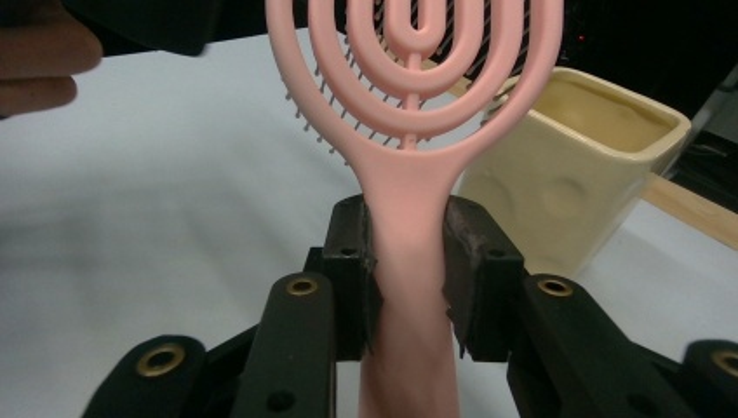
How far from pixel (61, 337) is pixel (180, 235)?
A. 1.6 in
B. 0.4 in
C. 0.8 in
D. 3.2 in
D
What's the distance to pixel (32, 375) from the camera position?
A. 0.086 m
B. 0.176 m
B
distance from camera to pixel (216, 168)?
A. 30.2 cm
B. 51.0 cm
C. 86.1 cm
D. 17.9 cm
A
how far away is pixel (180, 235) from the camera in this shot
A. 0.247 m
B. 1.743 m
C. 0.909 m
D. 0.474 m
A
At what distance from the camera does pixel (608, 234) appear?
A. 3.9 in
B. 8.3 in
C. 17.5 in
B
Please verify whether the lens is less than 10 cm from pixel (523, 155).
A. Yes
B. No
B
